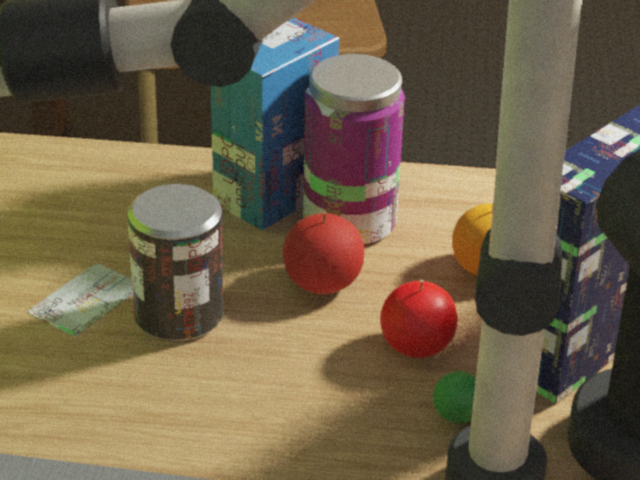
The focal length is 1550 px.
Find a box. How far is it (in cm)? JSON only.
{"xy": [266, 126], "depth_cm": 133.3}
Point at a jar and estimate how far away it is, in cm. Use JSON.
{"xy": [354, 142], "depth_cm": 130.7}
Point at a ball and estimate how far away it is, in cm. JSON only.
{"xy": [455, 396], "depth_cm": 116.7}
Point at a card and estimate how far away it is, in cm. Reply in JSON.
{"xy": [84, 299], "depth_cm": 130.5}
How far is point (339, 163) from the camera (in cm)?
132.2
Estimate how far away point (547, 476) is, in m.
1.147
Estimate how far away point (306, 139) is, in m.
1.342
